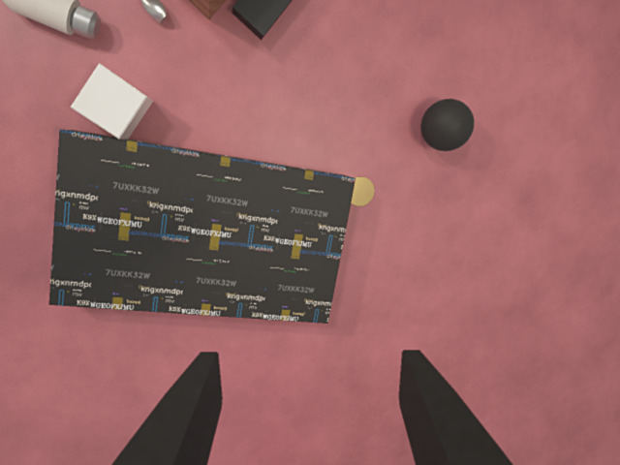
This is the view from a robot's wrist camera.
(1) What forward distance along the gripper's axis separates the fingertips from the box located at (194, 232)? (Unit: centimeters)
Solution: 18.1 cm
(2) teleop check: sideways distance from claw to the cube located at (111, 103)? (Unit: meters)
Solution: left 0.122 m
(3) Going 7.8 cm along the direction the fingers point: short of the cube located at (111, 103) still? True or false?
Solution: true
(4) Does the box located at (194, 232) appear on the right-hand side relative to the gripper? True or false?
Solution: false
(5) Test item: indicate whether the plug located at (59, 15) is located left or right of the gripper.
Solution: left
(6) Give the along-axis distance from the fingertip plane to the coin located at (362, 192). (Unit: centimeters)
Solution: 24.0 cm
